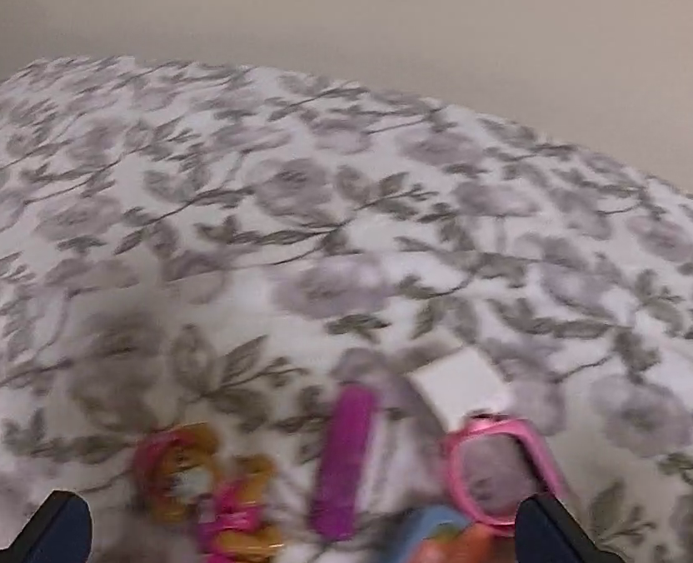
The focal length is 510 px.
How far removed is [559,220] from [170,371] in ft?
0.988

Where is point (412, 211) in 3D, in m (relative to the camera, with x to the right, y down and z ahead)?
(0.048, -0.051, 0.365)

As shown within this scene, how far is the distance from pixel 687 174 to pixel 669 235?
0.397 ft

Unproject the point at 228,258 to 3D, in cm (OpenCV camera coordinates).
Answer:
(-7.6, -1.6, 32.6)

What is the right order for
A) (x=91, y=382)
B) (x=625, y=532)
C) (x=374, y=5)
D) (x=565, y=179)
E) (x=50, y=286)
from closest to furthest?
(x=625, y=532) < (x=91, y=382) < (x=50, y=286) < (x=565, y=179) < (x=374, y=5)

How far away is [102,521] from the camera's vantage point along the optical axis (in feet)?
0.668

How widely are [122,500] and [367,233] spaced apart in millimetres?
228

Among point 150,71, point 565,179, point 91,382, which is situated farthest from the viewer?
point 150,71

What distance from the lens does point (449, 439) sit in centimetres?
22.1

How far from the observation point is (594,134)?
0.458 m

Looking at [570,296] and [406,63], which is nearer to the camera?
[570,296]

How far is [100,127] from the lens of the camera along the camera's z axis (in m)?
0.448

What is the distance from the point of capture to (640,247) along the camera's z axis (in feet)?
1.185

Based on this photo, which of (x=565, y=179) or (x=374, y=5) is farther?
(x=374, y=5)

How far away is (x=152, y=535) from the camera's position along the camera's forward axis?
203 mm

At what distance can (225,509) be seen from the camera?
193 millimetres

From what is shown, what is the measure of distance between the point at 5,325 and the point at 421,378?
0.860ft

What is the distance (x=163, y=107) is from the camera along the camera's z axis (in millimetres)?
470

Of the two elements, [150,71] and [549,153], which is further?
[150,71]

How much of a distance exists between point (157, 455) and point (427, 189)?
0.910 ft

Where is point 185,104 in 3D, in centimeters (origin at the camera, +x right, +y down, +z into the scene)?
(-15.6, -18.2, 47.4)

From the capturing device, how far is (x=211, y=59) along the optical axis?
0.573 metres

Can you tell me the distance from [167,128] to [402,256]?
0.265 meters
